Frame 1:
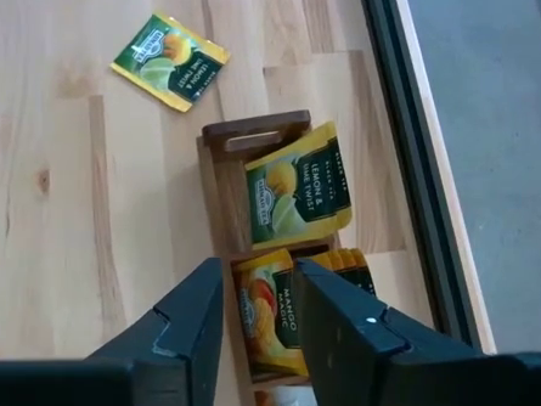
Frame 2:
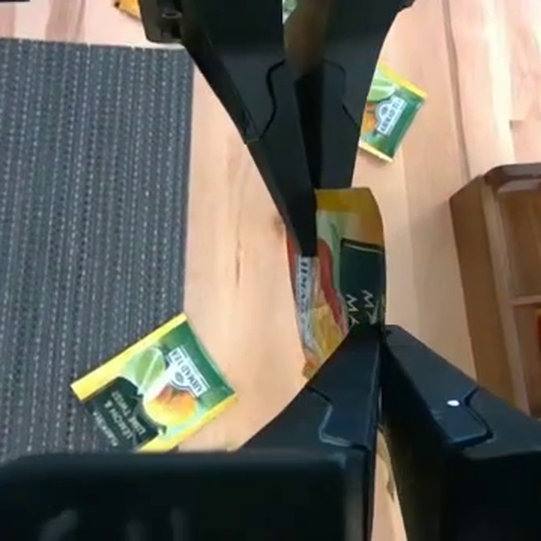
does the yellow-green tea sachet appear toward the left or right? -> left
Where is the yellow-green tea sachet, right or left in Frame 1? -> left
